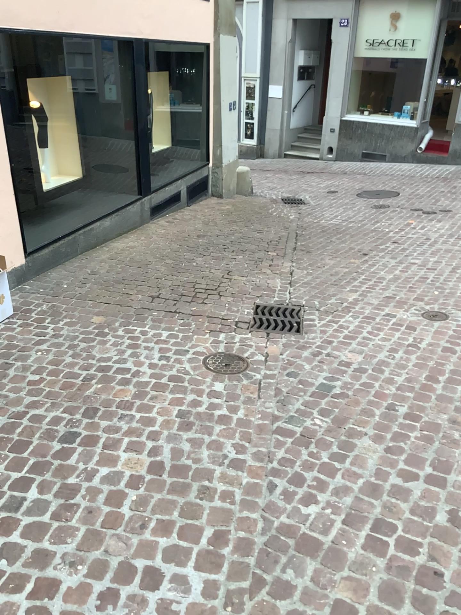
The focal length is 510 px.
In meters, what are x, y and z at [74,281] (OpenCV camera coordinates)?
(-1.29, -0.16, 4.22)

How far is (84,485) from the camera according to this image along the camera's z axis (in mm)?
2129

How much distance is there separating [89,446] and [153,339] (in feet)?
3.68

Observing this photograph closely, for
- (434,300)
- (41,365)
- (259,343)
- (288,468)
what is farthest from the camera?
(434,300)

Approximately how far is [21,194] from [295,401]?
2.81 m

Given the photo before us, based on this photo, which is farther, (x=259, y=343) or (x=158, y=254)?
(x=158, y=254)

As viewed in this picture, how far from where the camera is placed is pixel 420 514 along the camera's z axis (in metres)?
1.99

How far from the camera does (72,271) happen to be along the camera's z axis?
4410mm

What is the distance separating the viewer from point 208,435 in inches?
97.4

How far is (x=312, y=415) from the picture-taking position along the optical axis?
2621mm

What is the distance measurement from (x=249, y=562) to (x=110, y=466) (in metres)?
0.76

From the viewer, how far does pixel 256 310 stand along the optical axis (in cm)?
389

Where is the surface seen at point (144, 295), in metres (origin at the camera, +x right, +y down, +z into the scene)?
(-0.68, -0.04, 4.02)

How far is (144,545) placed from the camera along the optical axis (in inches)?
73.3

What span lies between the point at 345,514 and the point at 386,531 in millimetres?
161

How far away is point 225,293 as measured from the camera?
4160 millimetres

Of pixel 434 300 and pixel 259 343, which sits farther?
pixel 434 300

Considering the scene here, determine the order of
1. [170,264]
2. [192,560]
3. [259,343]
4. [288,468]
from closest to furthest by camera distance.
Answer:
[192,560] → [288,468] → [259,343] → [170,264]

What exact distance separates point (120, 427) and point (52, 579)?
83cm

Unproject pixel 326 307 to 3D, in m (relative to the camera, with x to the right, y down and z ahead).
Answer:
(0.75, 0.05, 3.95)

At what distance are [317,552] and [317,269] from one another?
319cm

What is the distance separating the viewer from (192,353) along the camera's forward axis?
3.23 meters

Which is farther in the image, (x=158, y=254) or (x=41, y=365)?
(x=158, y=254)
